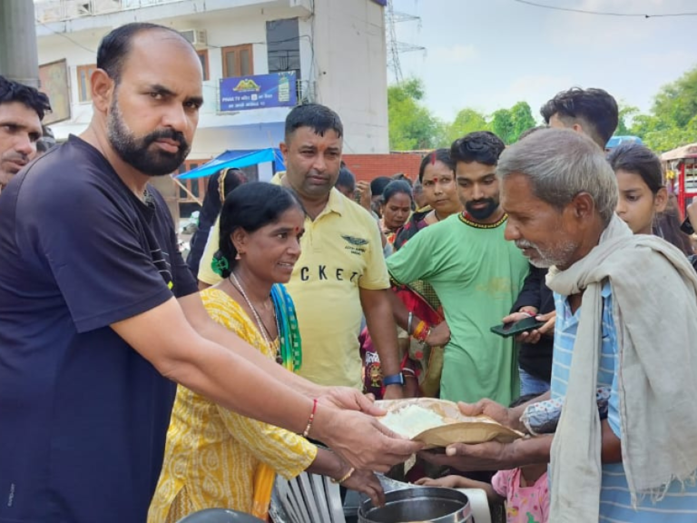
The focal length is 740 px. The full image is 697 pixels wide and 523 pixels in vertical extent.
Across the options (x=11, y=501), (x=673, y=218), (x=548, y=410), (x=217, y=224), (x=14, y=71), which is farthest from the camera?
(x=14, y=71)

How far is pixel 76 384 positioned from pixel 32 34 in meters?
6.22

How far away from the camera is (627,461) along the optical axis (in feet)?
6.02

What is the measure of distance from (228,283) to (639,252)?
1.53 m

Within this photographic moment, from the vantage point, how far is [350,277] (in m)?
3.76

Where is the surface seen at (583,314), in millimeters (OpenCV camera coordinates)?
(608, 138, 1917)

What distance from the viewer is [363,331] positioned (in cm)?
486

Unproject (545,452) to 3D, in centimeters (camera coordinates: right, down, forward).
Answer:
(58, 56, 217)

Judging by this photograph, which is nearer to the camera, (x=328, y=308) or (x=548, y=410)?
(x=548, y=410)

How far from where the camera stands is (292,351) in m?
2.91

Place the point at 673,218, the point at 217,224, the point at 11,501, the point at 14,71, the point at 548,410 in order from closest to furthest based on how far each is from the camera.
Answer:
the point at 11,501 → the point at 548,410 → the point at 217,224 → the point at 673,218 → the point at 14,71

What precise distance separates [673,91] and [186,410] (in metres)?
58.2

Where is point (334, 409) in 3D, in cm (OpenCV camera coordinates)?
(-4, 44, 220)

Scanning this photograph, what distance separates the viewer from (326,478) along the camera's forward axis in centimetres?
278

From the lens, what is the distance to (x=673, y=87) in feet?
176

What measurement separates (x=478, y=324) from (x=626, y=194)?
2.98ft

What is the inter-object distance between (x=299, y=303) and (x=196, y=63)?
180 centimetres

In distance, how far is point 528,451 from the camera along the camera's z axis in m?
2.19

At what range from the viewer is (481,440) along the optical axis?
225cm

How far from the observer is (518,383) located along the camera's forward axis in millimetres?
3629

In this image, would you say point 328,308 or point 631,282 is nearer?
point 631,282

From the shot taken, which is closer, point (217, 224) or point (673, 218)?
point (217, 224)

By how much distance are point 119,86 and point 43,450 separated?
0.93 m
